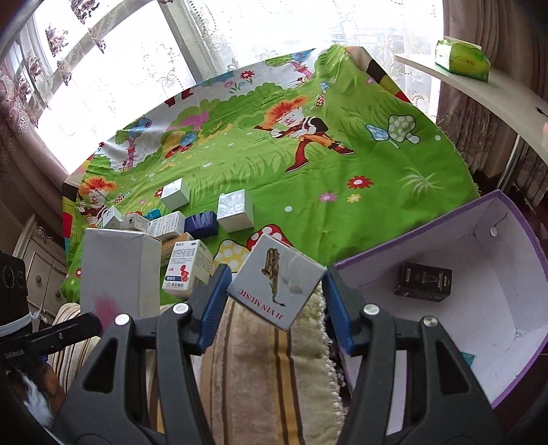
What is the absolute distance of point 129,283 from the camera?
0.419 ft

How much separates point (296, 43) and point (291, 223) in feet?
1.98

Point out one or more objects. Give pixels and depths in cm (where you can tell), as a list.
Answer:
- small black box (423, 281): 22.4 cm
- purple-rimmed white cardboard bin (507, 246)

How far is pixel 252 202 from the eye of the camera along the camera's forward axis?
1.028ft

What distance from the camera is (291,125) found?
1.411 feet

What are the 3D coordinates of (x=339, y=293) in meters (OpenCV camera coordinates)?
(0.028, 0.035, 0.085)

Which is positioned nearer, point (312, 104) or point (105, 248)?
point (105, 248)

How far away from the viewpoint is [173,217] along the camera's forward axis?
283 millimetres

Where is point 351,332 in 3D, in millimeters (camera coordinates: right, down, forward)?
(28, 45, 66)

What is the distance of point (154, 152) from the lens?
552 millimetres

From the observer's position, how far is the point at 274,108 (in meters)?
0.48

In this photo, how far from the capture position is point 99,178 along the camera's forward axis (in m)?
0.47

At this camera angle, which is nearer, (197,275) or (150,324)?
(150,324)

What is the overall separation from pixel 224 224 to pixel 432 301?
1.050 ft

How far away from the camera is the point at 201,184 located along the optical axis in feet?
1.26

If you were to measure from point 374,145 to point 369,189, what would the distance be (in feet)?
0.27

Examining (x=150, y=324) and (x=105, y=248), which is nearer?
(x=150, y=324)

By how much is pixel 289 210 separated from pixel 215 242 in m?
0.11
